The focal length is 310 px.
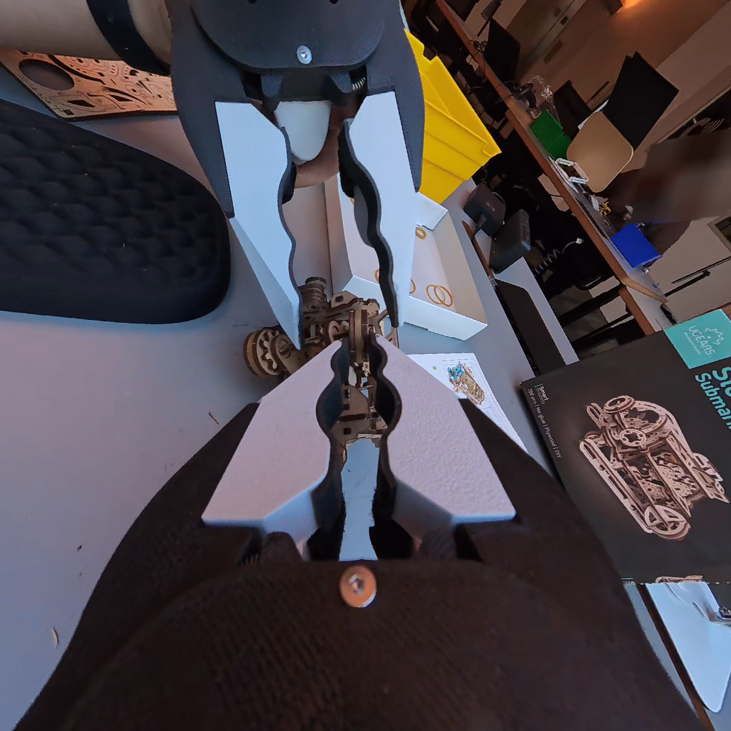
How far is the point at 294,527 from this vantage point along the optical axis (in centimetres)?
6.8

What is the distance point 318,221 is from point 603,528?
39.6cm

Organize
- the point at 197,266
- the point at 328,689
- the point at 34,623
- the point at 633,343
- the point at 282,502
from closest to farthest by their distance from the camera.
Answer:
the point at 328,689 < the point at 282,502 < the point at 34,623 < the point at 197,266 < the point at 633,343

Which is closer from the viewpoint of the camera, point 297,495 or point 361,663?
point 361,663

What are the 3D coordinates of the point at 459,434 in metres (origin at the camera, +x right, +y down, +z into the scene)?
(0.025, 0.018, 0.084)

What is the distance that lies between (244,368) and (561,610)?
7.40 inches

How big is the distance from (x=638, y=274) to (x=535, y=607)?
6.798 feet

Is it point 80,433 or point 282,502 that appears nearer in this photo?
point 282,502

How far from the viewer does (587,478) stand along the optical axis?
1.004 feet

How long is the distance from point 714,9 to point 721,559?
8.496 metres

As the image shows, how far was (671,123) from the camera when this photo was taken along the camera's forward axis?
3519 millimetres

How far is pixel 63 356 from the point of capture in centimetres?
15.0

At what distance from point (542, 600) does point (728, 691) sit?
0.550 metres

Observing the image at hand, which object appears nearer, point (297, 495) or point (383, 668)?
point (383, 668)

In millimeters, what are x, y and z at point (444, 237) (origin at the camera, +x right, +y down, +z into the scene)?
(103, -168, 414)

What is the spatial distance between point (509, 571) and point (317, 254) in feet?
0.911

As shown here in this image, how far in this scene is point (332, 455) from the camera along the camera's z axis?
0.078 meters

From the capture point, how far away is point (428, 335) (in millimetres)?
325

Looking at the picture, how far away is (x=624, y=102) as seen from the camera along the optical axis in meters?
1.475

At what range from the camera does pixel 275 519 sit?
0.064 meters

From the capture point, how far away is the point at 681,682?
29.8 centimetres

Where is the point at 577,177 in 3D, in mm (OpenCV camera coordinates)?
(1192, -1058, 1778)

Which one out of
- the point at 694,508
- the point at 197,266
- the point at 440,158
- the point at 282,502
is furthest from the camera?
the point at 440,158
